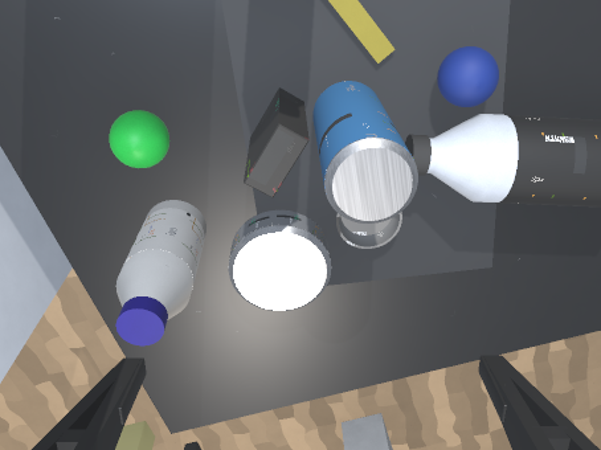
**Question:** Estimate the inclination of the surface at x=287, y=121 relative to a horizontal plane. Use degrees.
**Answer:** 89°

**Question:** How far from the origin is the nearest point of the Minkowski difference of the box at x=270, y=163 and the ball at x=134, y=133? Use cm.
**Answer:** 5.9 centimetres

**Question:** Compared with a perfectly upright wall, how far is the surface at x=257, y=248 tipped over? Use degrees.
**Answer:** 90°

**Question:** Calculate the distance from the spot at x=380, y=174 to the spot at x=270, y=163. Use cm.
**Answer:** 7.8 centimetres

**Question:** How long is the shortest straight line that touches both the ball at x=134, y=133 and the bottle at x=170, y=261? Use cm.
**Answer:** 4.0 centimetres

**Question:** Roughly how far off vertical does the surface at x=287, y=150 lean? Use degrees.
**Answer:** 90°

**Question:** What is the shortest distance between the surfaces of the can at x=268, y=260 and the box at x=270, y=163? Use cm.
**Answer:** 5.2 centimetres

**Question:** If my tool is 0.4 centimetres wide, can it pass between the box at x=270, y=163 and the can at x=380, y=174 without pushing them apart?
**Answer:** Yes

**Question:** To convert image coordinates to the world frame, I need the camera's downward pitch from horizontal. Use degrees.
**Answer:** 61°

